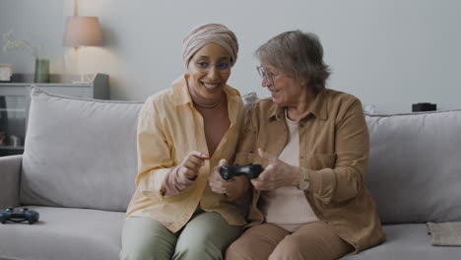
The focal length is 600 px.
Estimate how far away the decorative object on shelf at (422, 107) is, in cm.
389.8
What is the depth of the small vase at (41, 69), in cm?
492.6
